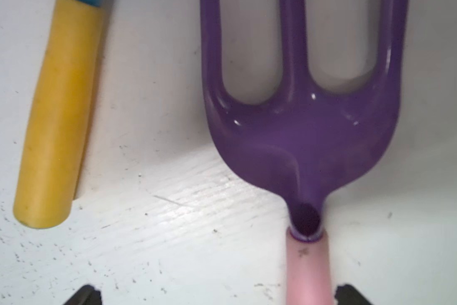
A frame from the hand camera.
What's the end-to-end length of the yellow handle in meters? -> 0.097 m
